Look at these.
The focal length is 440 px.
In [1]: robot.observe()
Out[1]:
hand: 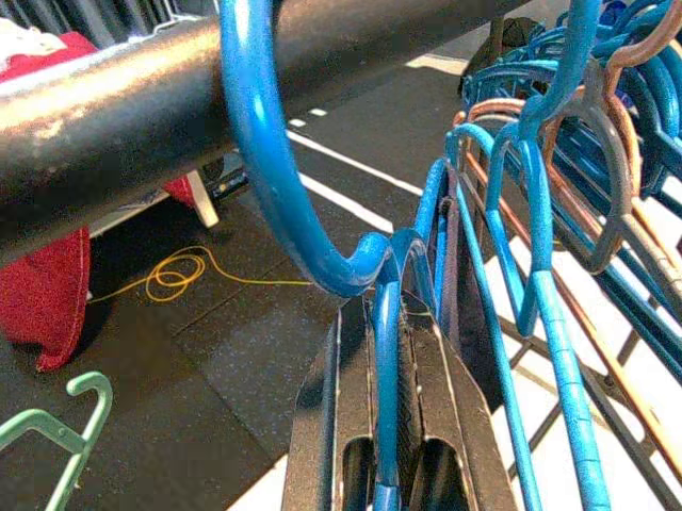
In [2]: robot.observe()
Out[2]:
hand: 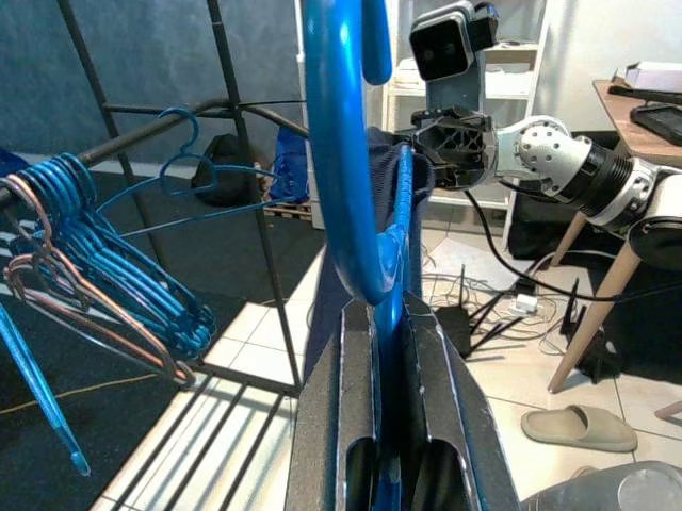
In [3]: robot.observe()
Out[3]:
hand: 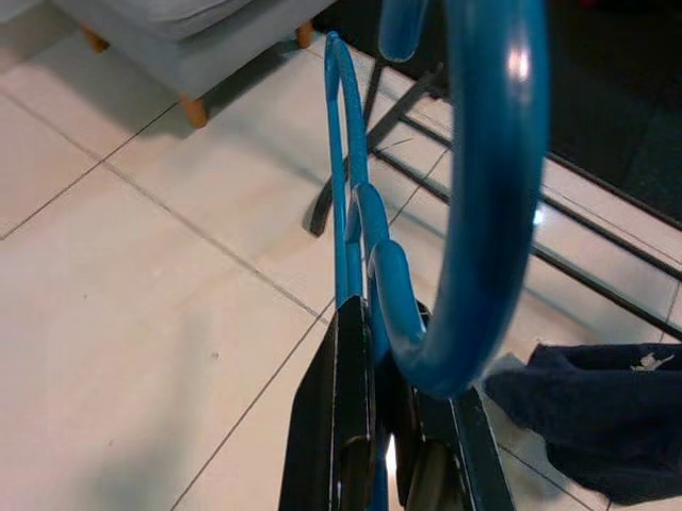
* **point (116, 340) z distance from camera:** 73.0 centimetres
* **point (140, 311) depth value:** 75.7 centimetres
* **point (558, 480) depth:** 67.5 centimetres
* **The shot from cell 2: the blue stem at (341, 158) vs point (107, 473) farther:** Point (107, 473)
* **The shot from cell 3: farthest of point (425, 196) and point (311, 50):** Point (311, 50)
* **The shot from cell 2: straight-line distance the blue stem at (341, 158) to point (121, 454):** 125.2 centimetres
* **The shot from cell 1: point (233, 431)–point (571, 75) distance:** 98.1 centimetres
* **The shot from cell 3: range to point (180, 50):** 67.3 centimetres
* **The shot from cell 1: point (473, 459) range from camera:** 6.3 centimetres
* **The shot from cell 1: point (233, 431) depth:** 92.8 centimetres
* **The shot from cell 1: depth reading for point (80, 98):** 6.7 centimetres
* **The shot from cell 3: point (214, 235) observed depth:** 83.4 centimetres
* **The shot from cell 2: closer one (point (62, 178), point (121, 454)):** Point (62, 178)
